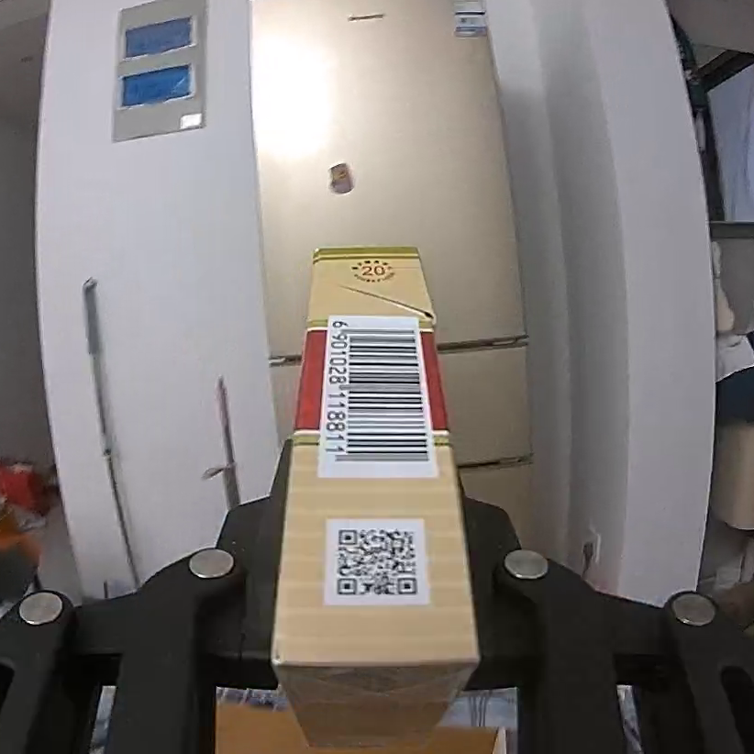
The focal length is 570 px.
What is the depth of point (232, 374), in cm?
166.8
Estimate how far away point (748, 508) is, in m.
1.149
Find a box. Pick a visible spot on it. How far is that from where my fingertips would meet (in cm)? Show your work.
Where the fingertips would meet: pixel (363, 467), depth ≈ 12.9 cm
Box: pixel (372, 607), depth ≈ 5.9 cm
Forward = object depth − fingertip depth = 5.9 − 12.9 = -7.0 cm
Right of the fingertips ≈ 0.1 cm
Down from the fingertips ≈ -0.2 cm
Distance = √(forward² + right² + down²) = √((-7.0)² + 0.1² + (-0.2)²) = 7.0 cm
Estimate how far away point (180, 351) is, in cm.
168.0
